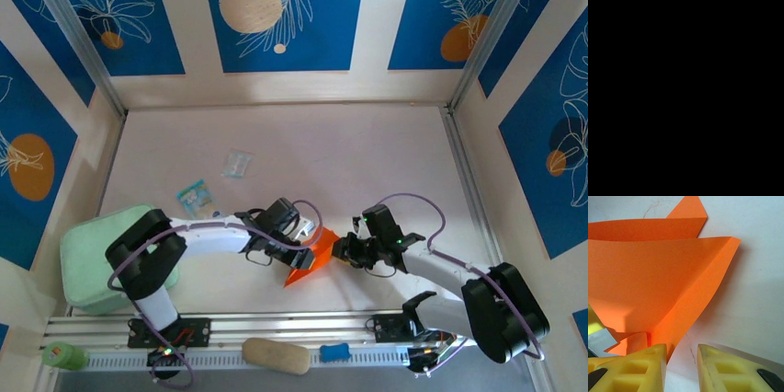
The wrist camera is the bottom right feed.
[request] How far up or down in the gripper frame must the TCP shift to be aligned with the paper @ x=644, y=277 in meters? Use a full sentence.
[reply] The TCP, moving up or down in the tool frame to center on the paper @ x=644, y=277, needs to go 0.041 metres up.
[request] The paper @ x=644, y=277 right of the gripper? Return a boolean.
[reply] false
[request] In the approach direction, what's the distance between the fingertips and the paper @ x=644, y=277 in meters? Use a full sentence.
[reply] The approach depth from the fingertips to the paper @ x=644, y=277 is about 0.012 metres.
